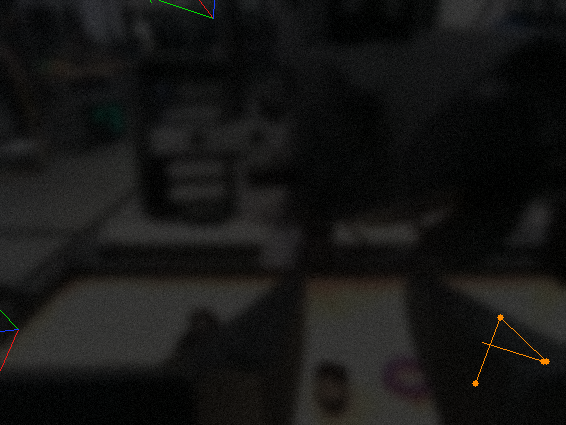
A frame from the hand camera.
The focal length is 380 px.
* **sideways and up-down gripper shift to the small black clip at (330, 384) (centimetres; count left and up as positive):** [+0, -24]
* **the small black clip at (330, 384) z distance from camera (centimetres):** 39
